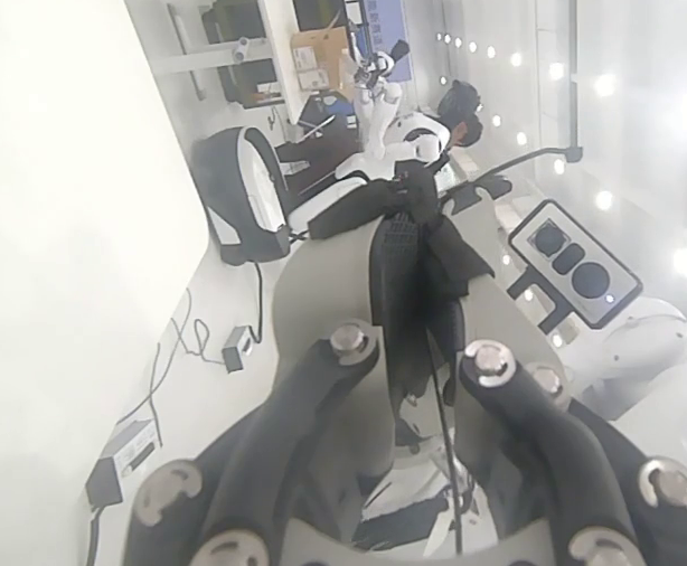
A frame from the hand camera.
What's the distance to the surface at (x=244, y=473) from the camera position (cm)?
7.9 cm
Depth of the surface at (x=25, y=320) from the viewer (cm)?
41.8 cm
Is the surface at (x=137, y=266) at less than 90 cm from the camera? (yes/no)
yes
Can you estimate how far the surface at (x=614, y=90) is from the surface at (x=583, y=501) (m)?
6.153 m
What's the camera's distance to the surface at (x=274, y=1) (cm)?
207.7 cm
